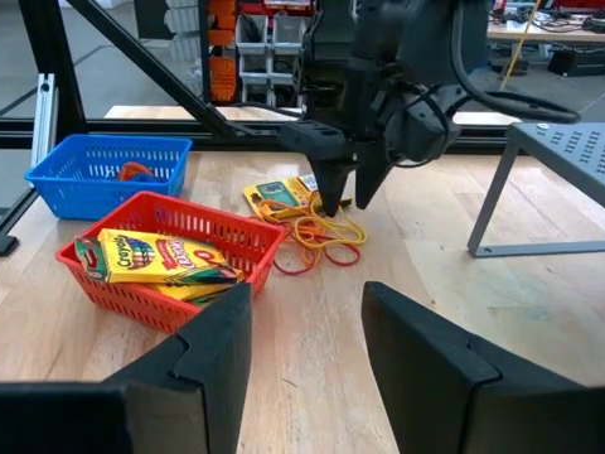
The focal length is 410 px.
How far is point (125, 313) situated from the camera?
1.061ft

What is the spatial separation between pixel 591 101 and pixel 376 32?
12.490 ft

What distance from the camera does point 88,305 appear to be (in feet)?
1.092

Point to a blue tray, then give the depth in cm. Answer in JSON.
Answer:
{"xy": [76, 189], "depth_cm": 39.9}

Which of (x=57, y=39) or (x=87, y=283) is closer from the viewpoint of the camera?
(x=87, y=283)

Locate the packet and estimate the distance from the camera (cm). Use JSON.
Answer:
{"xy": [277, 196], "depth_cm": 48.4}

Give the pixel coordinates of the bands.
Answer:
(322,233)

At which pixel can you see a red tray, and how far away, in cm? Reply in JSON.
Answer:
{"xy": [114, 290], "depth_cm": 29.9}

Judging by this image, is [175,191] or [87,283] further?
[175,191]

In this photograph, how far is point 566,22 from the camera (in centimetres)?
222.2

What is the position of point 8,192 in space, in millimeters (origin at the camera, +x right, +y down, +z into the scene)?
(-1501, -178, 1949)

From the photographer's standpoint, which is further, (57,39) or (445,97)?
(57,39)

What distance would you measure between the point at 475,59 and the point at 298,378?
25.9 cm

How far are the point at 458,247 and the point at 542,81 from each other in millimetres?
4050

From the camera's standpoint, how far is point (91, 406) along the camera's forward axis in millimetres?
34

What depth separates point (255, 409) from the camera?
0.273 m

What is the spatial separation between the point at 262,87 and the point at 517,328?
6.588 feet

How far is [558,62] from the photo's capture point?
12.608 ft

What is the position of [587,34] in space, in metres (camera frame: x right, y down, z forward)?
(1.332, -0.902, 2.034)

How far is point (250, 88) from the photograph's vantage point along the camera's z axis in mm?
2167

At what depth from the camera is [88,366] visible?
28.6cm
